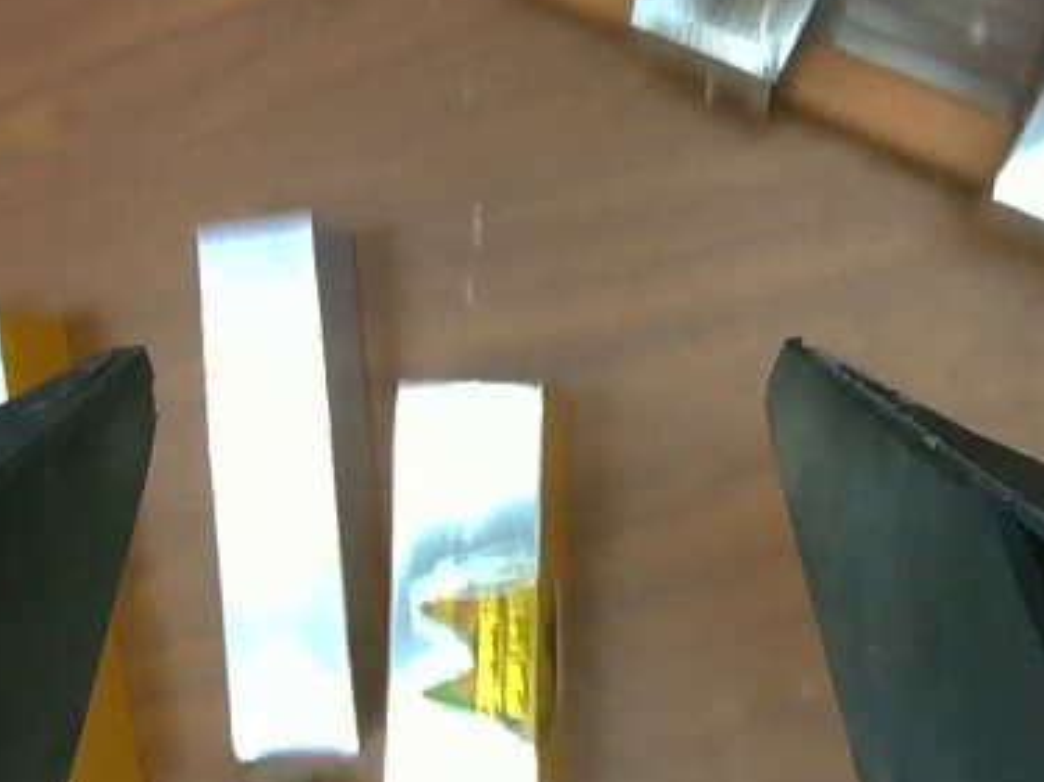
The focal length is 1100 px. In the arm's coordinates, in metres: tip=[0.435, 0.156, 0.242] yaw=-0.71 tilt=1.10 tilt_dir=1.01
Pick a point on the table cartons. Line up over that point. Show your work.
Table cartons: at (469, 627)
Spot straight below the gripper: (656, 424)
Gap right in the picture ~ -0.054 m
Gap up in the picture ~ -0.062 m
Picture right, in the arm's axes = (cos(yaw), sin(yaw)) = (cos(-0.71), sin(-0.71)) = (0.758, -0.652)
Picture up, in the arm's axes = (-sin(yaw), cos(yaw)) = (0.652, 0.758)
Move = gap right * picture right + gap up * picture up = -0.054 * (0.758, -0.652) + (-0.062) * (0.652, 0.758) = (-0.081, -0.012) m
Goal = tip + move = (0.435, 0.156) + (-0.081, -0.012) = (0.354, 0.144) m
Distance to move = sqrt((-0.081)**2 + (-0.012)**2) = 0.082 m
Lined up to begin with (within 0.02 m)? 0.082 >= 0.02, so no
